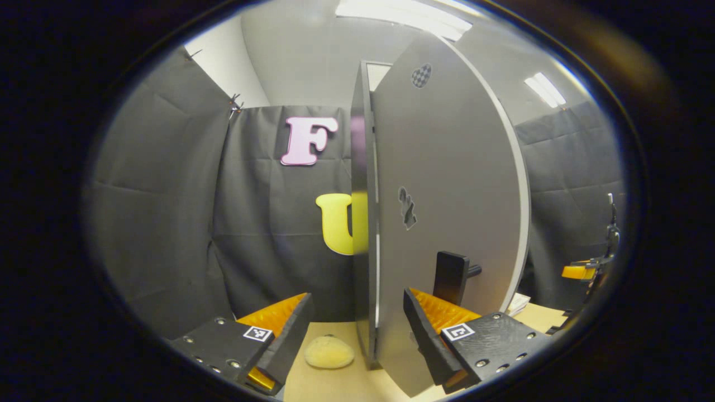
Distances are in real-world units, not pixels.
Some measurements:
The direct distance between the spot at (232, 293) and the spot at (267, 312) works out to 80.0 cm.
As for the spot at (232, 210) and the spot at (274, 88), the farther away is the spot at (274, 88).
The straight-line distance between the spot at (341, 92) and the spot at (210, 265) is 237.9 cm.
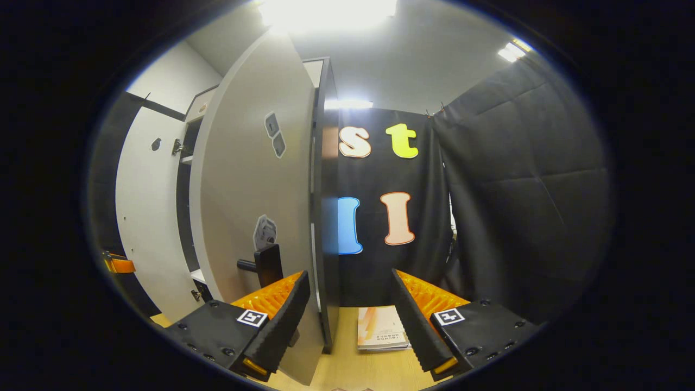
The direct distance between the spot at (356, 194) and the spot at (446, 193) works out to 50.8 cm.
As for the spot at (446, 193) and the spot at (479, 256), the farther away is the spot at (446, 193).
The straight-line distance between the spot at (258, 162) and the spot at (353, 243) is 67.7 cm.
